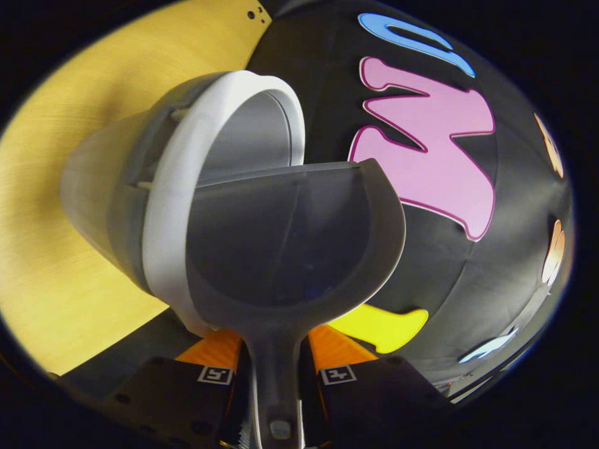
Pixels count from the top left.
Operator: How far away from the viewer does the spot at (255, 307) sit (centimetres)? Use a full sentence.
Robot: Along the camera's viewing axis, the spot at (255, 307) is 13.1 cm out.
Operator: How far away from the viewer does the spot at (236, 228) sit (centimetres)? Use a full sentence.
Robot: Along the camera's viewing axis, the spot at (236, 228) is 15.9 cm out.
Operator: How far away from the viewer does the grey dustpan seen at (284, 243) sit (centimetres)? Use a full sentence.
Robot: Along the camera's viewing axis, the grey dustpan seen at (284, 243) is 15.4 cm out.
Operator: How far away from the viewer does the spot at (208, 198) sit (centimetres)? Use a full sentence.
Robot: Along the camera's viewing axis, the spot at (208, 198) is 17.0 cm out.
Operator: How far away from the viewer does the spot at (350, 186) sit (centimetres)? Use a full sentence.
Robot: Along the camera's viewing axis, the spot at (350, 186) is 17.0 cm out.
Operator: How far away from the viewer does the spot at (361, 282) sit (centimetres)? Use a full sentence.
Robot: Along the camera's viewing axis, the spot at (361, 282) is 13.1 cm out.
